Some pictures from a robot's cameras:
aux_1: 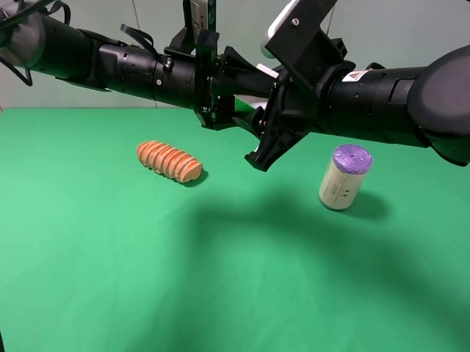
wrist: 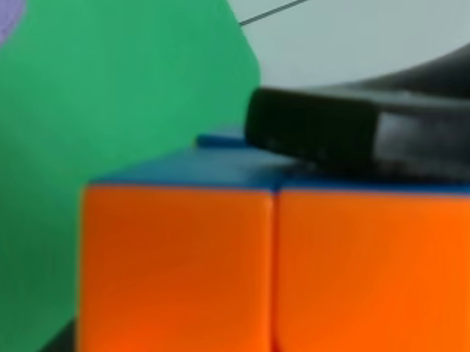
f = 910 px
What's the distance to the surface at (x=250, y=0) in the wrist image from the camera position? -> It's roughly 72.6cm from the lens.
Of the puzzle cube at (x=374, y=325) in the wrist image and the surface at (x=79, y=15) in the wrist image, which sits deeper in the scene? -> The surface at (x=79, y=15) in the wrist image.
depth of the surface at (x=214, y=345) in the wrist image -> About 8.1cm from the camera.
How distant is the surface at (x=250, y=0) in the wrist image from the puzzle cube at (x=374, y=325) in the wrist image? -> ~66.6cm
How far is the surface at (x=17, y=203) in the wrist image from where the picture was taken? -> 44.3cm from the camera.
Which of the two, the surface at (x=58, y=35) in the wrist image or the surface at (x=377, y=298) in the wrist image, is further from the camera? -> That would be the surface at (x=58, y=35) in the wrist image.
